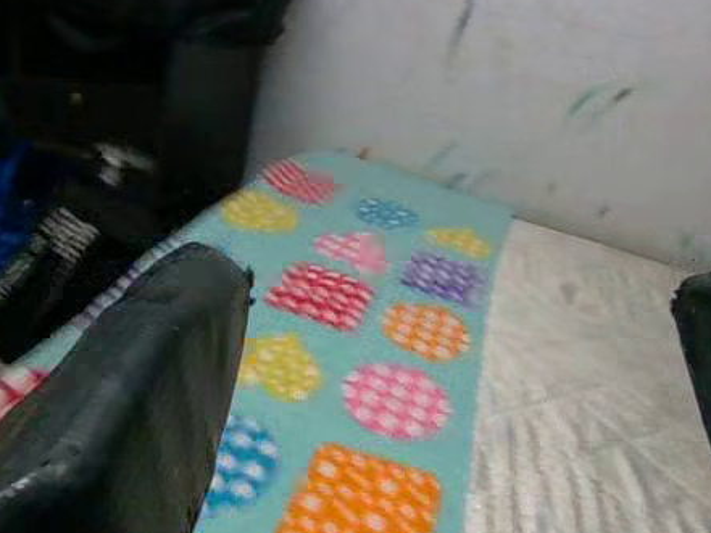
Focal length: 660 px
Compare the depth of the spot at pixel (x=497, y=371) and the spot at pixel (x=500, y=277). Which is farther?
spot at pixel (x=500, y=277)

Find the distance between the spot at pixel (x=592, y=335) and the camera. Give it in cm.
94.7

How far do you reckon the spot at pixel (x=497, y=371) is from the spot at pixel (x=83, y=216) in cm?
72.3

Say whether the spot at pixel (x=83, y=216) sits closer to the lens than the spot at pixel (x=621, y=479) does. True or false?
false

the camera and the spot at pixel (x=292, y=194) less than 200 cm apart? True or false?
true

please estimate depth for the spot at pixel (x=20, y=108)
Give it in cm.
111.5

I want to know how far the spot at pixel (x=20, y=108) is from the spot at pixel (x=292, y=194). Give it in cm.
46.0

